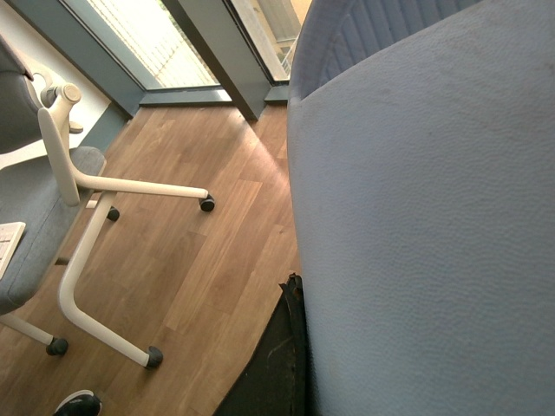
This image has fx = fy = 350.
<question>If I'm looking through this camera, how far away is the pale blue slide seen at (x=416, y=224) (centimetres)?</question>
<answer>6.5 centimetres</answer>
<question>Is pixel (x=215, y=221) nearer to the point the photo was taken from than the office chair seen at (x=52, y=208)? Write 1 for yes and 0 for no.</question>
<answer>0</answer>
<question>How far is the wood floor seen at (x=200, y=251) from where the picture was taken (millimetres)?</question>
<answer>1031 millimetres</answer>
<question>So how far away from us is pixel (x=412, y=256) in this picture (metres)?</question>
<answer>0.066 metres</answer>
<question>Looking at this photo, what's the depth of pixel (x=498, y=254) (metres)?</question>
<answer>0.072 metres</answer>
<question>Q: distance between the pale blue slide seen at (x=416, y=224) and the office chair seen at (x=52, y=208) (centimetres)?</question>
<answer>82.0 centimetres</answer>
